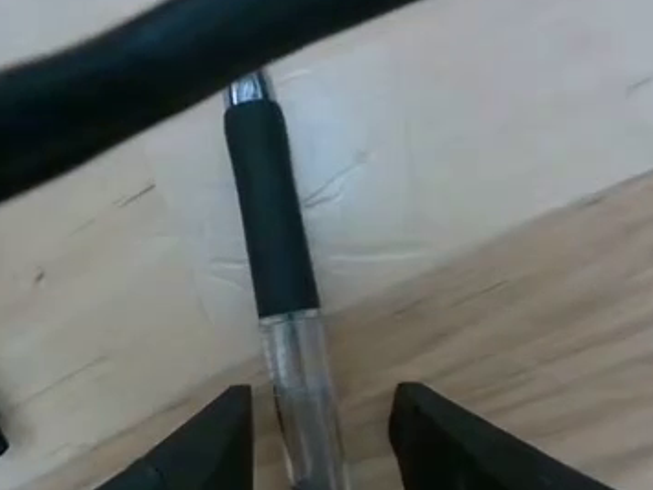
<question>Give the straight-line distance between the black pen at pixel (279,265) and the tool tip.</question>
<answer>Right now, the black pen at pixel (279,265) is 29mm from the gripper tips.</answer>
